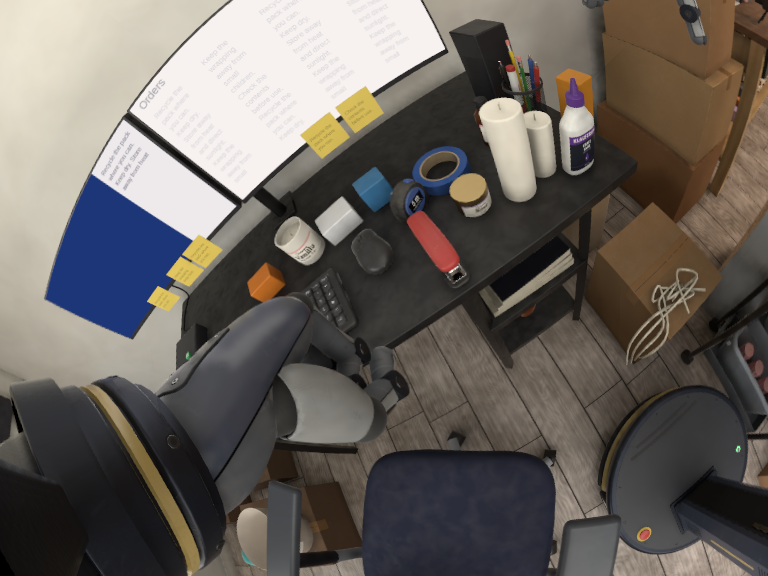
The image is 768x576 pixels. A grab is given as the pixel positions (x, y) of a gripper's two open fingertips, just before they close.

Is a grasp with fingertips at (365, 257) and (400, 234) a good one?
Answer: No

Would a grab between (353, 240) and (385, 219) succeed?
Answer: No

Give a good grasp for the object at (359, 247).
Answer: [[358, 268], [391, 240]]

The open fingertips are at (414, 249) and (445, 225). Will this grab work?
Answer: Yes

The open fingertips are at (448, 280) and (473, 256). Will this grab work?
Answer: No

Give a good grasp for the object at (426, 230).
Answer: [[420, 254], [449, 233]]

